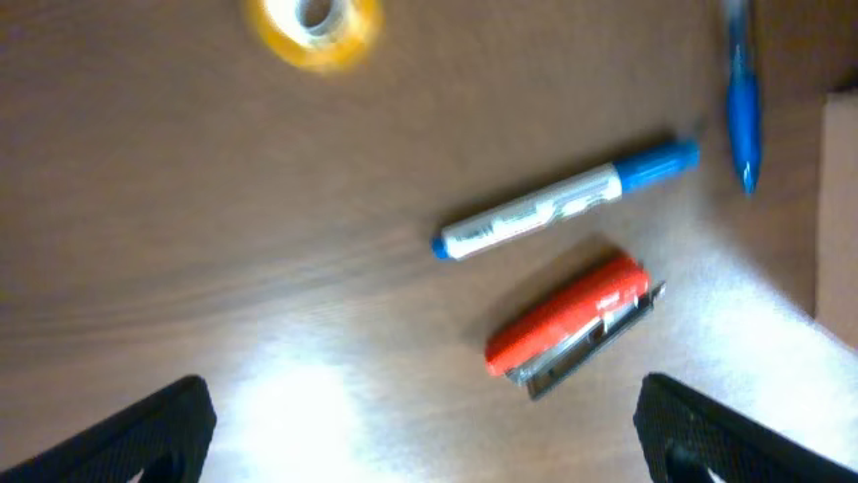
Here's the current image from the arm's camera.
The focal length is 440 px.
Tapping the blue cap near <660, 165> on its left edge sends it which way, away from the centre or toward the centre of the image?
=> Away from the centre
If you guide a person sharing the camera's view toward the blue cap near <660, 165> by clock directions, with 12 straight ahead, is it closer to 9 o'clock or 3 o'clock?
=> 3 o'clock
